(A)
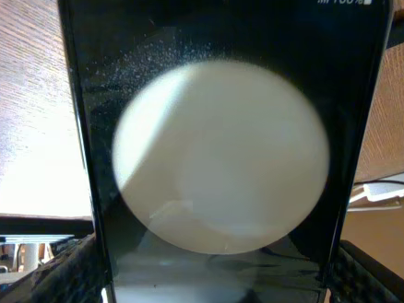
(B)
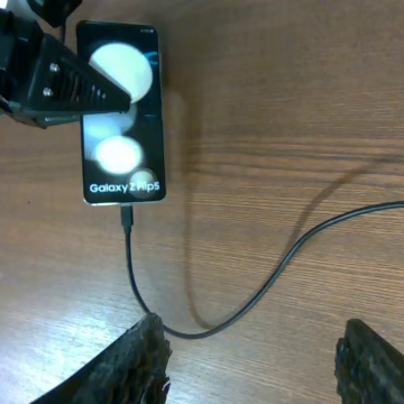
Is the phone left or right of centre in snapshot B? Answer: left
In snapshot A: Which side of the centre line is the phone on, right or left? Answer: right
